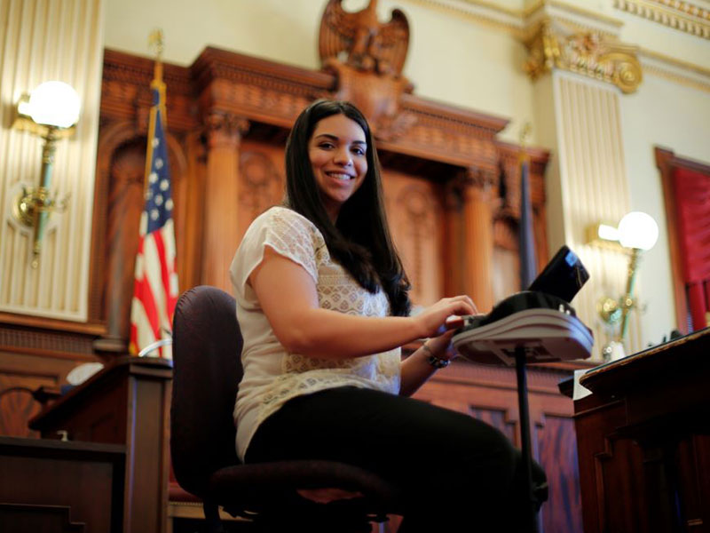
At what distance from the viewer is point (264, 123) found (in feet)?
19.4

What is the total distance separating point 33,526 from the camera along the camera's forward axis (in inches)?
98.7

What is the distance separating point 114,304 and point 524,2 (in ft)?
12.7

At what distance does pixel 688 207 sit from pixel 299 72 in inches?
126

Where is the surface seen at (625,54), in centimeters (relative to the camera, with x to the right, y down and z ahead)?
(198, -155, 749)

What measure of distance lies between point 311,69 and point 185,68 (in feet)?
2.52

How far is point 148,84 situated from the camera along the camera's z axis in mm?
5754

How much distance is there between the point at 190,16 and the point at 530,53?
257 centimetres

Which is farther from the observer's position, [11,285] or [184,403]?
[11,285]

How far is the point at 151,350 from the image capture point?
15.5 feet

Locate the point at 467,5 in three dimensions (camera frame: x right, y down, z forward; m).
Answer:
(0.79, -1.82, 7.14)

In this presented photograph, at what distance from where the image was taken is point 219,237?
18.3 feet

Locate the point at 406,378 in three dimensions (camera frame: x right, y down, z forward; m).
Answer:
(0.10, 0.22, 2.00)

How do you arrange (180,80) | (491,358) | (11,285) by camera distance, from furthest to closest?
(180,80), (11,285), (491,358)

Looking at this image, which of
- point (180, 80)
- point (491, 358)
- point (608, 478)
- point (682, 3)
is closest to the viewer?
point (491, 358)

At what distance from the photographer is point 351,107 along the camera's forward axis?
6.66ft

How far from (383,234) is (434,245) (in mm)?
4594

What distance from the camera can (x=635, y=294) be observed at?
6.90 metres

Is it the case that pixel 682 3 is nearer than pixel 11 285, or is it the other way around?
pixel 11 285

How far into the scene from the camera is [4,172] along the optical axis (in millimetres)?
5004

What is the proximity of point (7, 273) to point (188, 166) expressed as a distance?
1358 mm

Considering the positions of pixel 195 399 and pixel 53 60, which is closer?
pixel 195 399

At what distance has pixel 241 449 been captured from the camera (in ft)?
5.83
